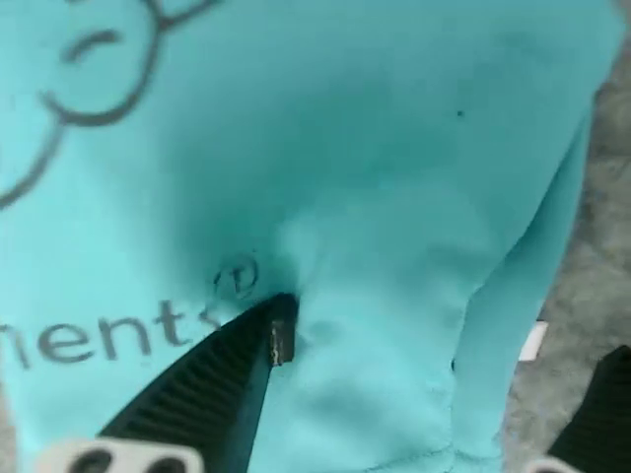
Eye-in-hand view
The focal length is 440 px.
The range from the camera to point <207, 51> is 10.4 centimeters.
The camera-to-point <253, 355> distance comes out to 10.5 centimeters.
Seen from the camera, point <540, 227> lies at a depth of 11.9 centimeters.
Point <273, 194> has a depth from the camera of 11.9 centimeters.
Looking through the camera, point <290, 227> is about 12.3 centimeters away.
